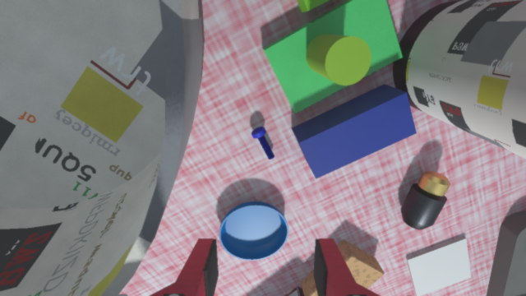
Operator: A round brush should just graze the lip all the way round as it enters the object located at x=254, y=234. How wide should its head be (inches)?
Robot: about 2 inches
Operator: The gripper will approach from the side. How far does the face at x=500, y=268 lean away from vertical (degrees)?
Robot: about 0 deg
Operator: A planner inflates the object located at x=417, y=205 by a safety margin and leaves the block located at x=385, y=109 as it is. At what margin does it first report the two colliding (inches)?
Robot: about 2 inches
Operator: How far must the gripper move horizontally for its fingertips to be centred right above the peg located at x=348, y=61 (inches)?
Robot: about 3 inches
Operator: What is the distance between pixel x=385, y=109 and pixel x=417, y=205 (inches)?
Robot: about 3 inches
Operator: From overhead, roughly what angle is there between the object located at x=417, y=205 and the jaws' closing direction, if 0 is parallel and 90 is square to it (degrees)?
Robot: about 77 deg
